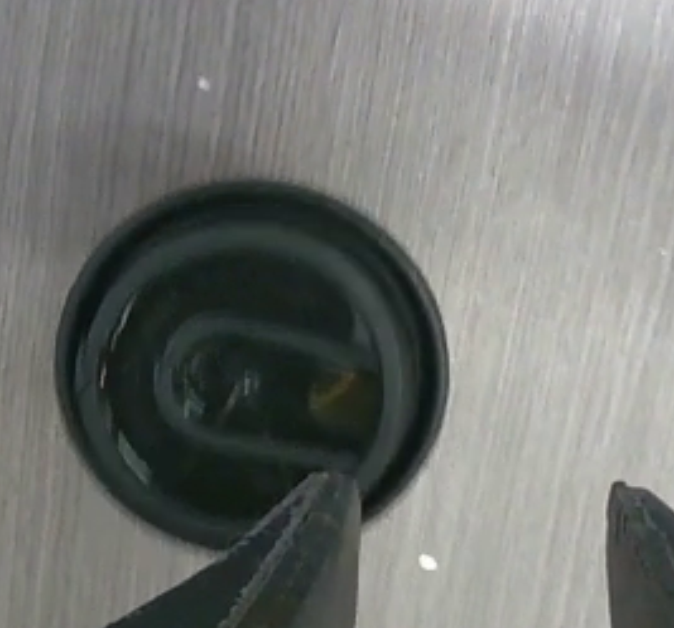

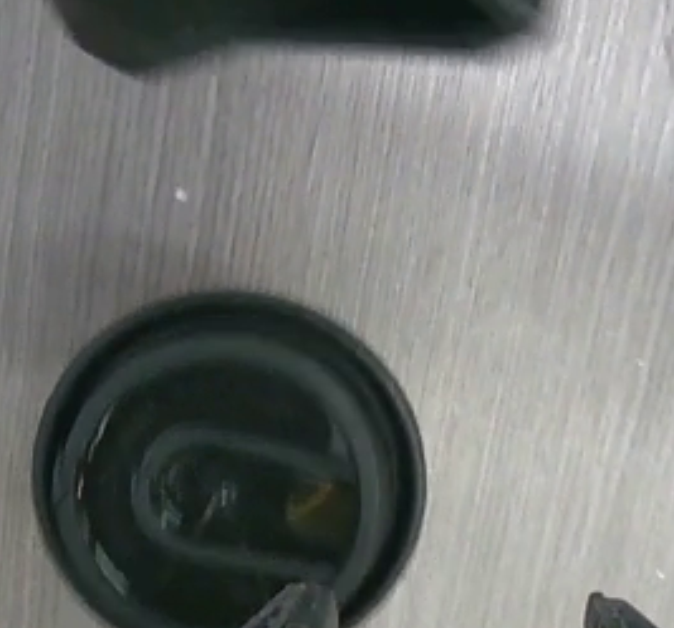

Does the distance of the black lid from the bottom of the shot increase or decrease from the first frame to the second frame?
decrease
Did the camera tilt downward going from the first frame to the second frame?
no
